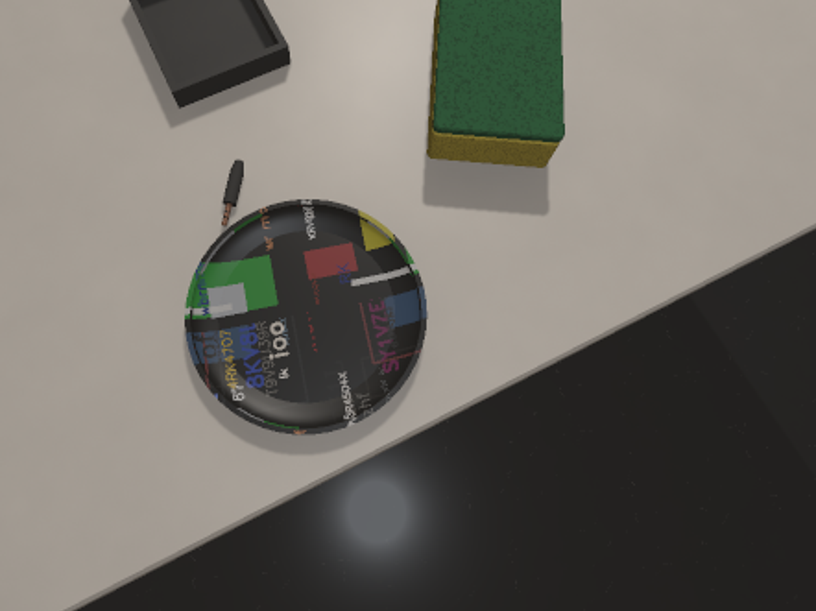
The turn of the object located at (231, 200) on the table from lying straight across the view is 83 deg.
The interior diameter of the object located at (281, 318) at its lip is 12.6 centimetres.
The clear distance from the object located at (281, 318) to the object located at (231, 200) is 0.6 centimetres.
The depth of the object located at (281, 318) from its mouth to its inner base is 0.8 centimetres.
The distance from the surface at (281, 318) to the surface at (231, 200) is 7.6 centimetres.
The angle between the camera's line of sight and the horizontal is 74 deg.
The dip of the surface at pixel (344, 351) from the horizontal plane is 0 deg.
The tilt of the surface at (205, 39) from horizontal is 0 deg.
